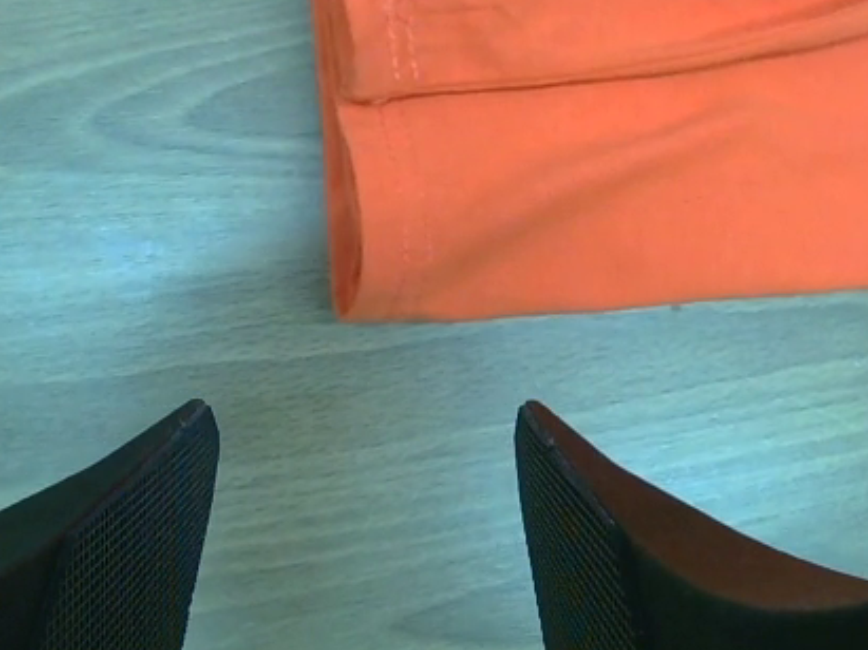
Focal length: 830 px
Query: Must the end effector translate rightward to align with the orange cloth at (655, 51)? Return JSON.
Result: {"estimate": true}
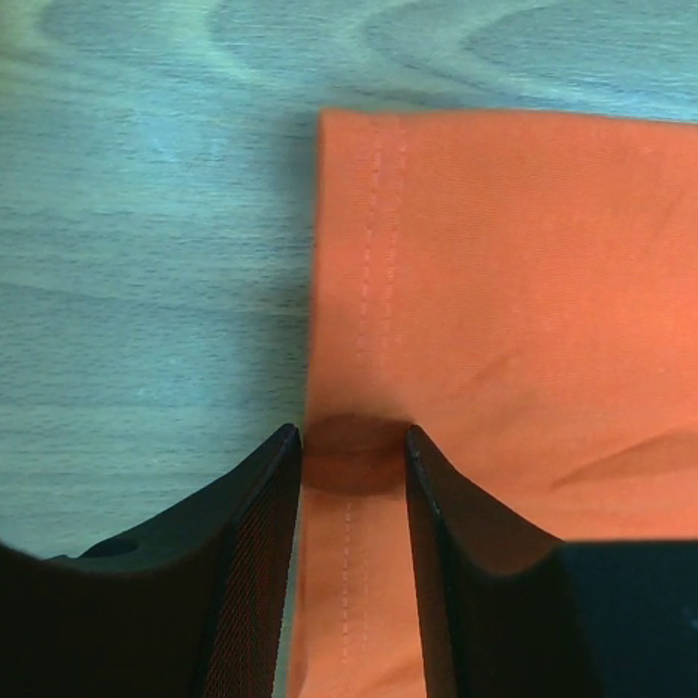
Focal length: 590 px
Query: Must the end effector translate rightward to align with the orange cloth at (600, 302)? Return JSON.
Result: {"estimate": true}
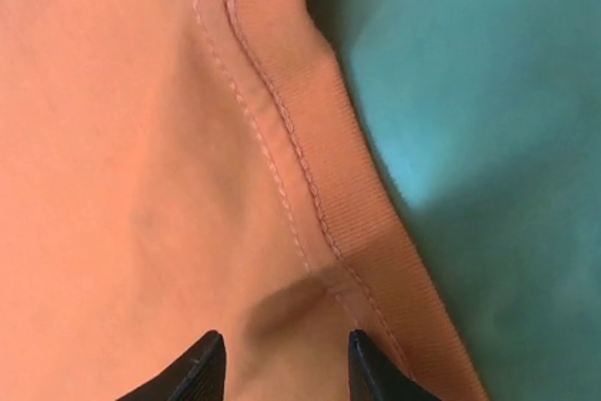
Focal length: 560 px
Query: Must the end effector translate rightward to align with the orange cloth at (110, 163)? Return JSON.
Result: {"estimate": false}
